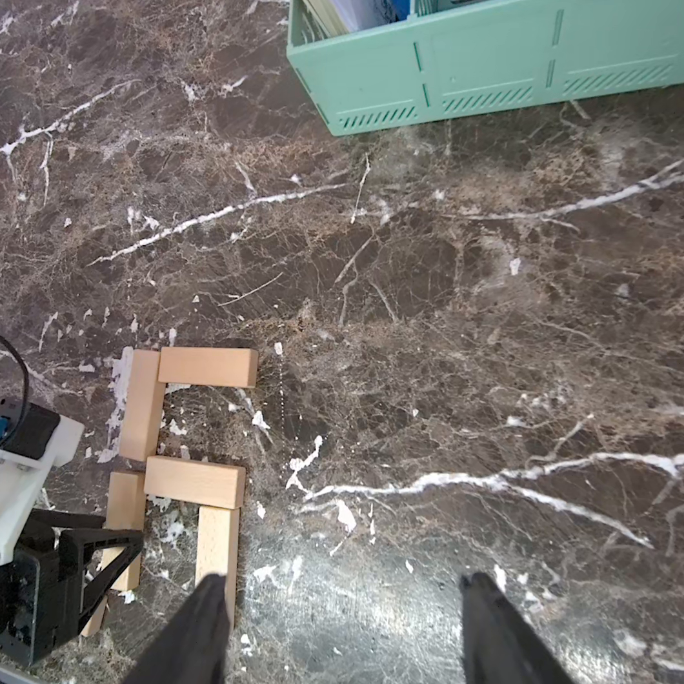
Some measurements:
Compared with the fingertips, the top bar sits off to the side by 4.6 inches to the left.
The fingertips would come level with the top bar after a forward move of 10.3 inches.
